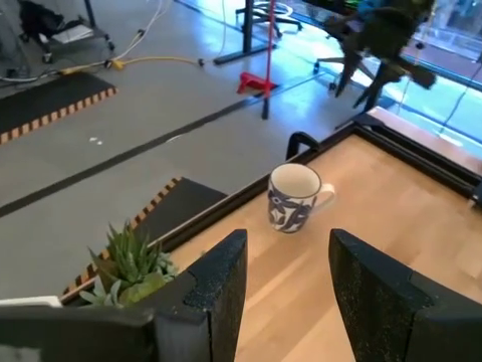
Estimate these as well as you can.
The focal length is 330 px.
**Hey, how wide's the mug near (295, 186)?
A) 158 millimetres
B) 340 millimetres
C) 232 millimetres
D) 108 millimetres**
D)

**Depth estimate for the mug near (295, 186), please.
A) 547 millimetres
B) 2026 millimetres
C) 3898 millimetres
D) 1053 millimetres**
A)

